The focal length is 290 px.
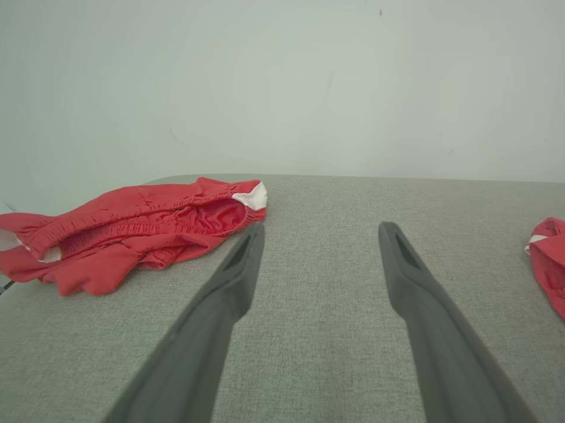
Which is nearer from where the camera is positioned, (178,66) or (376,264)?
(376,264)

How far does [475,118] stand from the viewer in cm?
53.0

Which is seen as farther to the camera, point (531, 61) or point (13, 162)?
point (13, 162)

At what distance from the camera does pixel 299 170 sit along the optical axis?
62.0cm

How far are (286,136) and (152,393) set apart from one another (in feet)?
1.868

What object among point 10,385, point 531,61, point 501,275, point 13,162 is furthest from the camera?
point 13,162

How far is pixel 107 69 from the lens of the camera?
22.61 inches

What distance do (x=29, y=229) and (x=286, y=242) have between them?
0.219 m

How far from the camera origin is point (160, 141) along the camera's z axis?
2.050 feet

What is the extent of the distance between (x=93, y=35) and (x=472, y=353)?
0.715m

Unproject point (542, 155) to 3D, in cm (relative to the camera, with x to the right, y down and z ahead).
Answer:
(56.1, -12.4, 54.2)

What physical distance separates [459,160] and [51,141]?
0.872m

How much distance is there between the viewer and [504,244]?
0.267 meters

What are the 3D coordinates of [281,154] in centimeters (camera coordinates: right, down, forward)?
(-0.1, -12.1, 60.9)

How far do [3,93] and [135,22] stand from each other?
327mm

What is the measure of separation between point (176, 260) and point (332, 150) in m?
0.414

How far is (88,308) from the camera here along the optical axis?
249 mm

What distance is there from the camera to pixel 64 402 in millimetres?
184

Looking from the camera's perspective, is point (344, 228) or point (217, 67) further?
point (217, 67)

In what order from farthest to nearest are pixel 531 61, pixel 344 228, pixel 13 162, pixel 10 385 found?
pixel 13 162 > pixel 531 61 > pixel 344 228 > pixel 10 385

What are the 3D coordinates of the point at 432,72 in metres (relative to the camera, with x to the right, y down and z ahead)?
(0.279, -0.262, 0.507)

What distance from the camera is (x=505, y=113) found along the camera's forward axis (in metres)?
0.518

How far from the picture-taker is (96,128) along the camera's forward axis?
2.061ft
